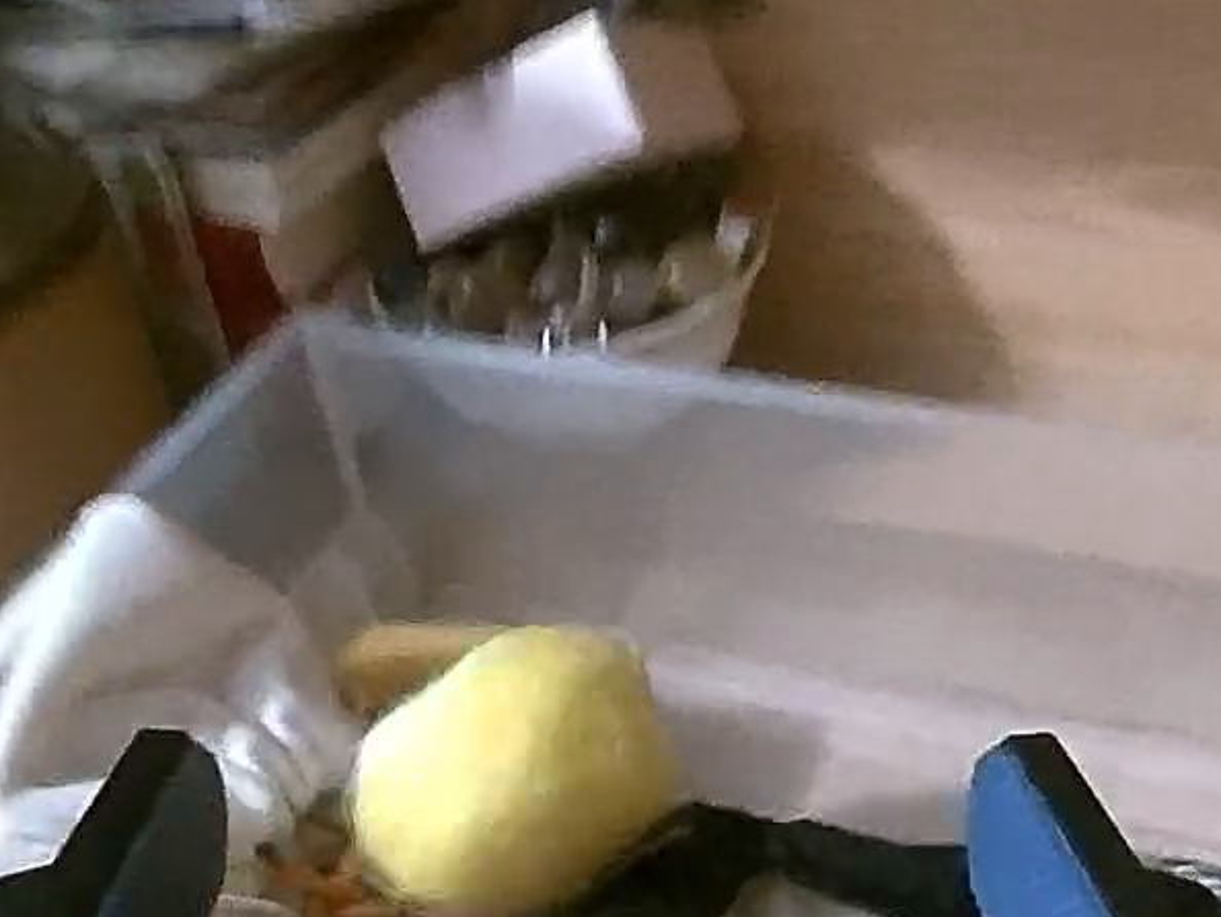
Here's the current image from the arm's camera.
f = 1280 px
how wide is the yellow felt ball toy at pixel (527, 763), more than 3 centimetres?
yes
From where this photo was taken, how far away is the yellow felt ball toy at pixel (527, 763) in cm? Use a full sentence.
Along the camera's viewing axis, the yellow felt ball toy at pixel (527, 763) is 18.5 centimetres out.
